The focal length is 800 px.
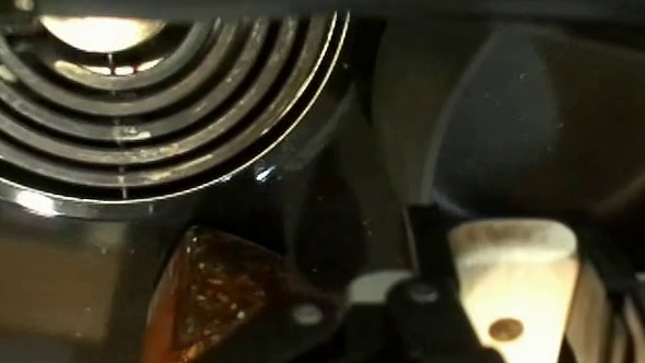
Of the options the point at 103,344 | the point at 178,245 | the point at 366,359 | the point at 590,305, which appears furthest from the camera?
the point at 103,344

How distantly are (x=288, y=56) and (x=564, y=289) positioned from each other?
225mm

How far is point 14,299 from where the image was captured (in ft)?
1.338

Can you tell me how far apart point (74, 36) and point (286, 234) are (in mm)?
141

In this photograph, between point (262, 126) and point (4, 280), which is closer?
point (262, 126)

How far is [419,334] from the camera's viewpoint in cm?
11.4

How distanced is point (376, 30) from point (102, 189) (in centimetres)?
14.7

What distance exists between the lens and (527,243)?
0.499 feet

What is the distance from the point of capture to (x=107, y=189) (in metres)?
0.380

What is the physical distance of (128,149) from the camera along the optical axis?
0.366 metres

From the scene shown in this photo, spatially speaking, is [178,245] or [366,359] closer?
[366,359]

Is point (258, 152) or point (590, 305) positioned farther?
point (258, 152)

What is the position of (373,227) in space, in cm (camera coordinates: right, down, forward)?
(2.6, 2.4, 41.3)

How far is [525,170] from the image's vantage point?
1.278 ft

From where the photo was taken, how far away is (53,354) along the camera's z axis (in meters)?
0.426

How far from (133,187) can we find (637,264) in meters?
0.239

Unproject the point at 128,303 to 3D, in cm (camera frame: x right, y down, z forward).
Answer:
(-9.9, 6.3, 41.7)

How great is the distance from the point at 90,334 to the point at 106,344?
0.011 metres

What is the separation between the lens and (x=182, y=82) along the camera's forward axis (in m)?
0.354

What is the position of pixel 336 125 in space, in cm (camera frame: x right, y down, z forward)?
(0.7, -2.7, 38.2)

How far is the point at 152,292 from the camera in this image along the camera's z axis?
1.366 ft

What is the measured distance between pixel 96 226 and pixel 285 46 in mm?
131

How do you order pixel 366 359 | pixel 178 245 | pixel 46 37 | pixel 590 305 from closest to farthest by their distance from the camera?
pixel 366 359
pixel 590 305
pixel 46 37
pixel 178 245
